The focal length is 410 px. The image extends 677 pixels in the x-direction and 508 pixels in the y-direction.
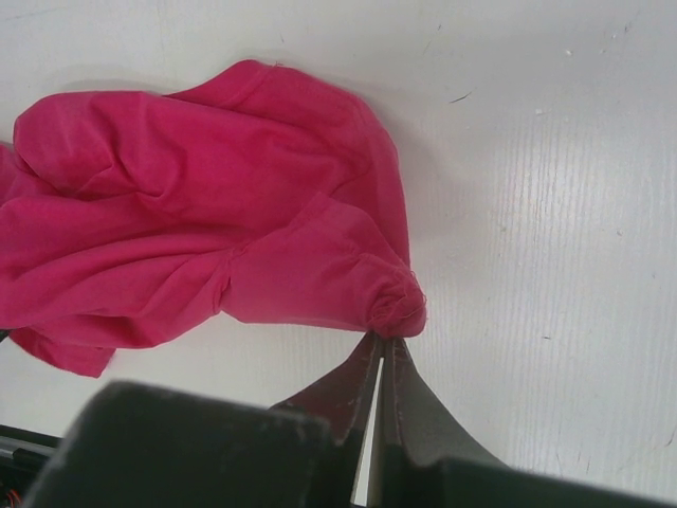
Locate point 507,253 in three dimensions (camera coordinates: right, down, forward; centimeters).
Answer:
(11.3, -0.4, 27.7)

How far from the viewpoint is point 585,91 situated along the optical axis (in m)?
0.237

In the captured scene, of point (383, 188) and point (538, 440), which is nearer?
point (383, 188)

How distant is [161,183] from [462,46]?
0.672 ft

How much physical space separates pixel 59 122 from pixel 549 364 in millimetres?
380

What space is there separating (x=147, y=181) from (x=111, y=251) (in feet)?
0.180

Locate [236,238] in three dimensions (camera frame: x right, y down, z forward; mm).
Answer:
(-67, -14, 269)

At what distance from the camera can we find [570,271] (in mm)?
273

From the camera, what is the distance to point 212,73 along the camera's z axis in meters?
0.281

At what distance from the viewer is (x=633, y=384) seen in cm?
29.0

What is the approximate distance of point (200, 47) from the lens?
0.277 metres

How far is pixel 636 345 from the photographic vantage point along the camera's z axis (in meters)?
0.281

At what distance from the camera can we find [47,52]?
29.5 centimetres

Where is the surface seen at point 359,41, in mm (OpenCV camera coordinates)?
(12, -134, 252)

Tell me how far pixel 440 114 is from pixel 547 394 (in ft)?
0.710

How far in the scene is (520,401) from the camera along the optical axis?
12.17 inches

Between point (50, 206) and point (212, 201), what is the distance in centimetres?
11.4

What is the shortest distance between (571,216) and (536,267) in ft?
0.128

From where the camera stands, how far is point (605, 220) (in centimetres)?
25.9
